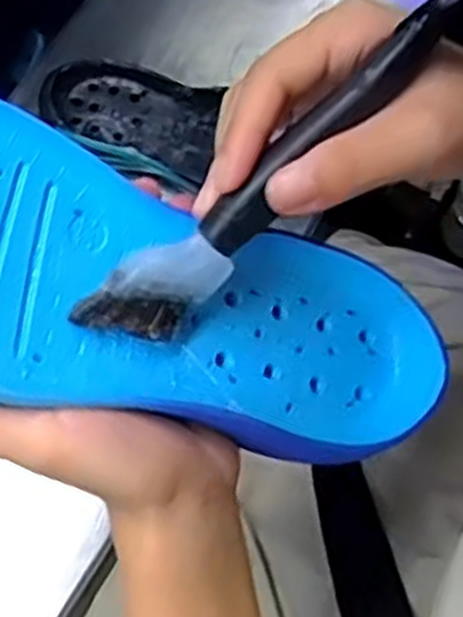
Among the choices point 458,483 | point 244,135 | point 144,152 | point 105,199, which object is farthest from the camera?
point 144,152

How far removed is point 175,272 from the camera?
11.44 inches

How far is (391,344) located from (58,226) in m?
0.141

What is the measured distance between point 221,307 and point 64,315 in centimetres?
6.2

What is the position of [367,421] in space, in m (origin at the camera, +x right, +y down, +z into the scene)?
(0.051, 0.042, 0.342)

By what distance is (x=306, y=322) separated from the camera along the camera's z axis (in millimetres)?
345

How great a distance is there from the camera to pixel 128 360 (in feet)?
0.986

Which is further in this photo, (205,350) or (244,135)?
(205,350)

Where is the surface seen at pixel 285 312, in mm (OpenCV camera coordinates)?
(20, 1, 341)

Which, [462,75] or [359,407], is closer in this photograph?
[462,75]

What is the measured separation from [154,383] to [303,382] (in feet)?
0.217

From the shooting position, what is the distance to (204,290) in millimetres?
302

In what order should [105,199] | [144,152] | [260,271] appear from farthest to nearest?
[144,152]
[260,271]
[105,199]

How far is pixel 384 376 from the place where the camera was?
35.3 cm

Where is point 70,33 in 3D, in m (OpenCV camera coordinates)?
(-0.123, -0.211, 0.640)

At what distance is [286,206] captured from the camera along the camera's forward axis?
277 millimetres

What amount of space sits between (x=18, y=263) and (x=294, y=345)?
113 millimetres

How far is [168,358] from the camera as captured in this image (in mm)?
308

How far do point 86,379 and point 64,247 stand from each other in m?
0.048

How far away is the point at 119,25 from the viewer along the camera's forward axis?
0.642m

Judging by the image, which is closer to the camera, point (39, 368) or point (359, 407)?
point (39, 368)

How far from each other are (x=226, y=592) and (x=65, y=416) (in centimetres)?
8.8

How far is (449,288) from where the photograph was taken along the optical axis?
1.954ft
